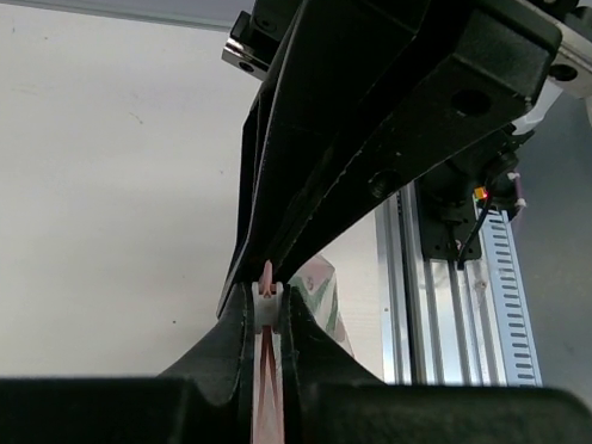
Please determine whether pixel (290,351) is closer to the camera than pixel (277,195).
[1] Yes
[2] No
1
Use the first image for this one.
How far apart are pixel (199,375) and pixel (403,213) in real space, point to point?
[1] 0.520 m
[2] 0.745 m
1
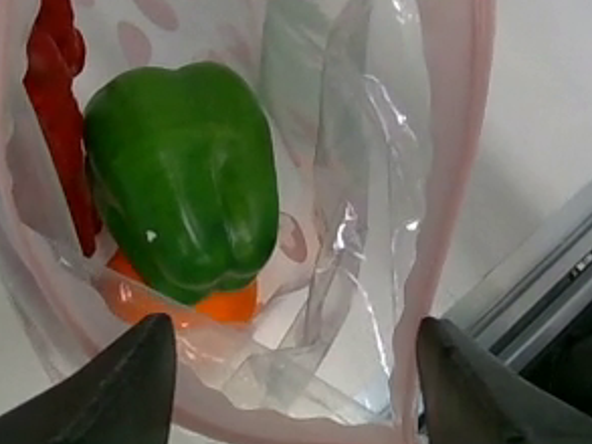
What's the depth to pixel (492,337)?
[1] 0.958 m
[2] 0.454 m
2
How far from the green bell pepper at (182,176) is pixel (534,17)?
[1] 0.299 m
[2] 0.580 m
1
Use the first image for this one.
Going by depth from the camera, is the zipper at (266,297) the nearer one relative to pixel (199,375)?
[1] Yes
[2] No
2
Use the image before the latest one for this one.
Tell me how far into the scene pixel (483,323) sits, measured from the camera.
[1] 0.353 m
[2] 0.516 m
2
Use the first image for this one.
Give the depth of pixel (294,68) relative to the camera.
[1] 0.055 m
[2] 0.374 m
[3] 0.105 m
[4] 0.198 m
3
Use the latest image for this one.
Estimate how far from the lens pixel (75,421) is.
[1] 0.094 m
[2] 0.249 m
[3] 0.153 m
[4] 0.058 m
1
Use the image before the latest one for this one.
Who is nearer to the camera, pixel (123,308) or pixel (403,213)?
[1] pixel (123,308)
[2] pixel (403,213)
1
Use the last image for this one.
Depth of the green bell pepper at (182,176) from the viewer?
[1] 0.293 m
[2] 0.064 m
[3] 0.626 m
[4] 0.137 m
1
